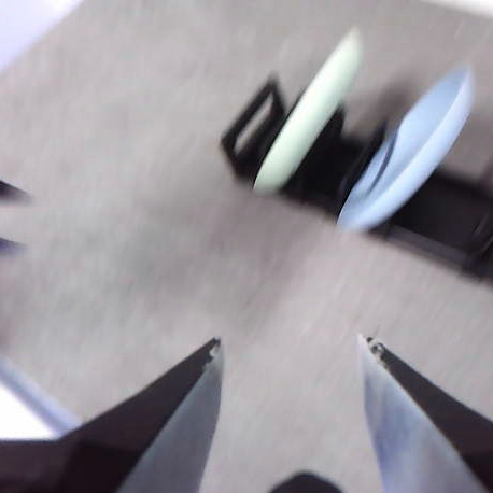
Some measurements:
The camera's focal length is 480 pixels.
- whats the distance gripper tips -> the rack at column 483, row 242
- 44.7 centimeters
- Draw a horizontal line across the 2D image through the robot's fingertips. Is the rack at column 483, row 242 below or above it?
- above
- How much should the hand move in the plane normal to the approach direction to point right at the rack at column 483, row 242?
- right: 20.2 centimeters; down: 10.5 centimeters
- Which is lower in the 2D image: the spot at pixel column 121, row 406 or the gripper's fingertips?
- the spot at pixel column 121, row 406
